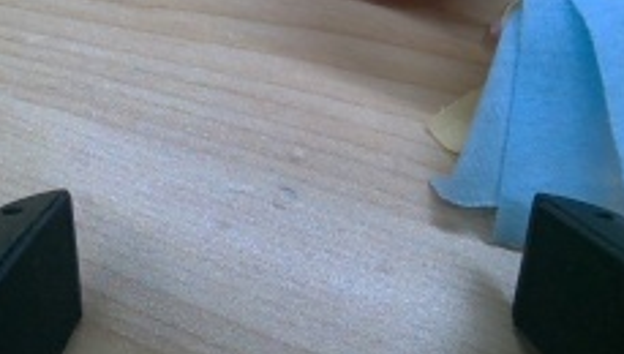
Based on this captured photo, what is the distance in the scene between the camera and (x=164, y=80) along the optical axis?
12.4 cm

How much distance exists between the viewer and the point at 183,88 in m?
0.123

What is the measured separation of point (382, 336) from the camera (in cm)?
10.0

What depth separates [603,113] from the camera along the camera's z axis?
10.3 centimetres

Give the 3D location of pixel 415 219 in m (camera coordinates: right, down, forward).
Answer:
(0.019, 0.008, 0.112)

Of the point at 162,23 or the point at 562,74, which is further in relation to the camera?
the point at 162,23

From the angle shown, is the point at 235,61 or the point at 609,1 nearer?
the point at 609,1

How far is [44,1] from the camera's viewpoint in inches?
5.23

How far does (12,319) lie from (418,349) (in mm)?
65

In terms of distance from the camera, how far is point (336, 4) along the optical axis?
139mm

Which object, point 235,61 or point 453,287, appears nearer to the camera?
point 453,287

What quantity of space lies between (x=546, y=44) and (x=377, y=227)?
41 millimetres

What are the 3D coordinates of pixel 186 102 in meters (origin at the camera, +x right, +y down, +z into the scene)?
(-0.026, -0.015, 0.122)

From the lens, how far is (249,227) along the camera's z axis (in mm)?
108

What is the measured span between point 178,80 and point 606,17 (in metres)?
0.079

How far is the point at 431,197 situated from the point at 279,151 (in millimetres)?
31

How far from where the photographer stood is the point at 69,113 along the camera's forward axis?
0.387ft

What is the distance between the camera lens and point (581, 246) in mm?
82

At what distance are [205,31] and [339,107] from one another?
35 mm

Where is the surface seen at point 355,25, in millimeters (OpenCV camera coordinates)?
(9, -34, 136)
